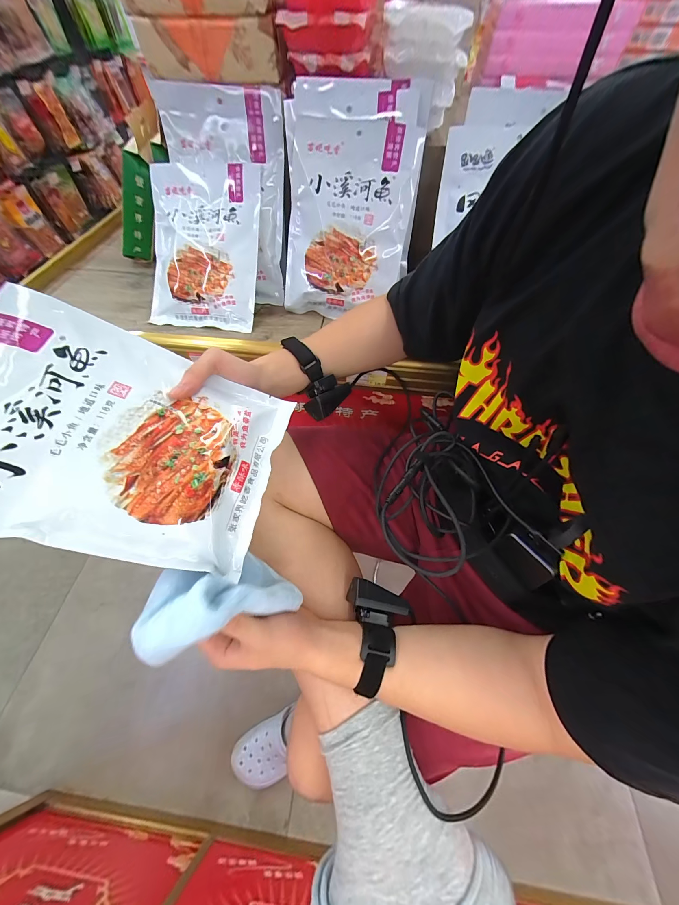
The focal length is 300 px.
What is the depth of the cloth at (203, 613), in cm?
26.9
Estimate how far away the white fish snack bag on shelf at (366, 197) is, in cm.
49.5
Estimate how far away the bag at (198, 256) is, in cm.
54.4
